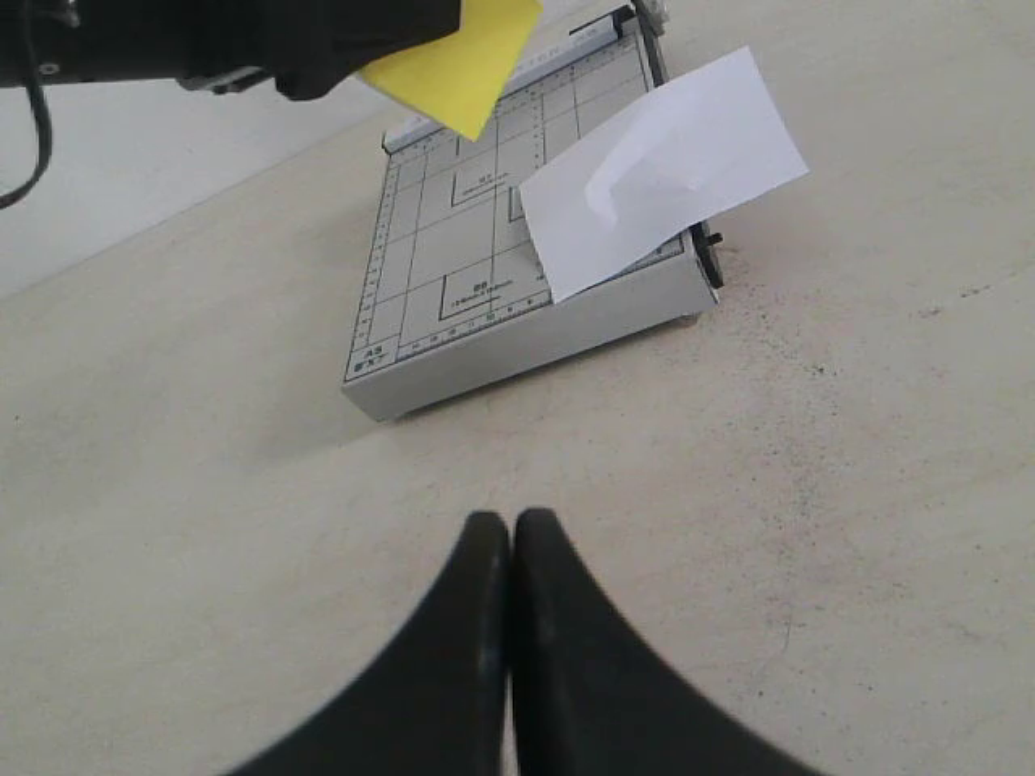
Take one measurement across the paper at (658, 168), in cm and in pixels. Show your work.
True size: about 11.9 cm
Edge pixels: (533, 236), (775, 107)
Size in the image = sqrt((775 - 533)^2 + (236 - 107)^2) = 274 px
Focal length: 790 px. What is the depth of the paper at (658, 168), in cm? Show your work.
Depth = focal length * true size / size in the image = 790 * 11.9 / 274 = 34.3 cm
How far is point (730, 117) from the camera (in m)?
0.357
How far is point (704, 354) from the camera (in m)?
0.337
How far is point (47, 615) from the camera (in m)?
0.450
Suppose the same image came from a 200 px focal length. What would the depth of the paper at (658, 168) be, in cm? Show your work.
Depth = focal length * true size / size in the image = 200 * 11.9 / 274 = 8.7 cm
